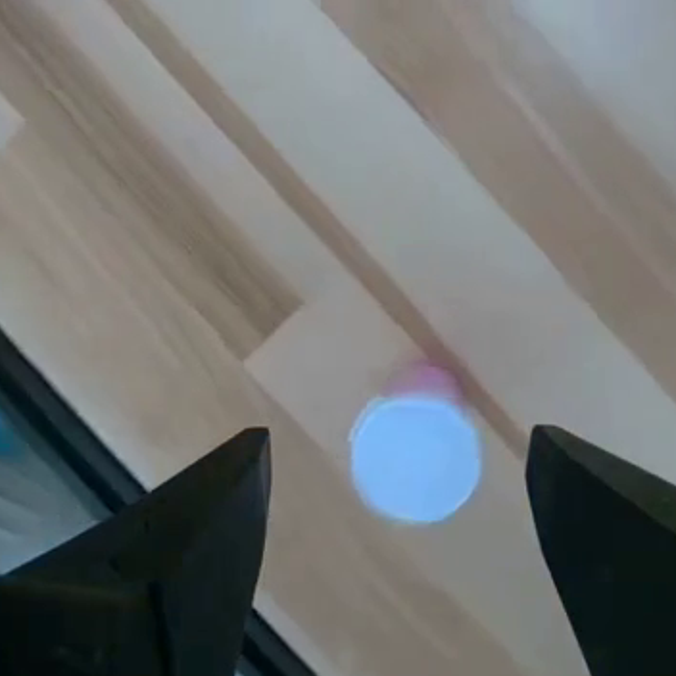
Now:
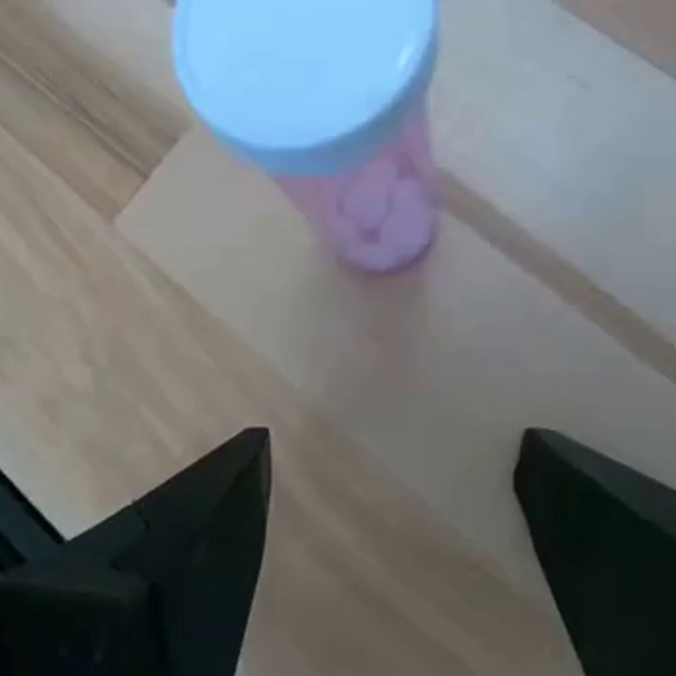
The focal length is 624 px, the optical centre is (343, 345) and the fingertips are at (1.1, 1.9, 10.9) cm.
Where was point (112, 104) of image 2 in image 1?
[243, 274]
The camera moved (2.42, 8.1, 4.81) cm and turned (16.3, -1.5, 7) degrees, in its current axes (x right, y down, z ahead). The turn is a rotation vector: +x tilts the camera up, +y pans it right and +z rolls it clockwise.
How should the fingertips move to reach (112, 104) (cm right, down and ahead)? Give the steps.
Match in image 1: (243, 274)
Lens distortion: small
With the camera's turn undone = (243, 274) rotated by (-16.3, 1.5, -7) degrees = (262, 464)
Parallax in y = 464 − 104 = 360 px
Pixels from centre = 464 − 345 = 119 px
Depth = (focal length × move down − pixels from centre × move ahead) / parallax = (624 × 8.1 − 119 × 4.81) / 360 = (5054.4 − 572.39) / 360 = 4482.01 / 360 = 12.5 cm
Right of the camera = (x − centre x) × depth / focal length = (112 − 343) × 12.5 / 624 = -4.6 cm
Down from the camera = (y − centre y) × depth / focal length = (104 − 345) × 12.5 / 624 = -4.8 cm
Offset = (right, down, depth) − fingertips = (-4.6, -4.8, 12.5) − (1.1, 1.9, 10.9) = (-5.7, -6.7, 1.6) cm
Is that point where the fingertips would close? no
